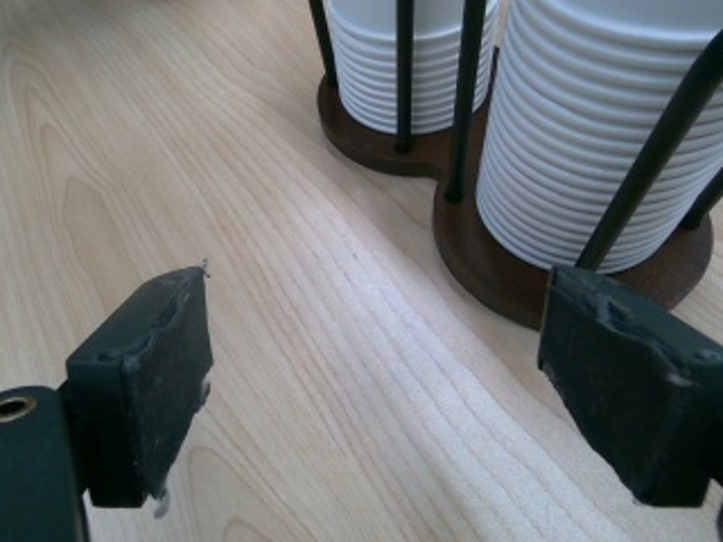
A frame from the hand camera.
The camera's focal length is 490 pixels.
From the viewpoint of this photo, the spot at pixel 3,387 is 19.6 centimetres away.
The spot at pixel 712,513 lies at roughly 15.2 centimetres from the camera.
The distance from the camera to the spot at pixel 256,57 is 30.8 centimetres.
Measured point to point, the holder at 489,260 and the spot at pixel 660,235 are 5.9 centimetres apart.
Comparing the spot at pixel 706,145 and the holder at 489,260, the smaller distance from the camera belongs to the spot at pixel 706,145.
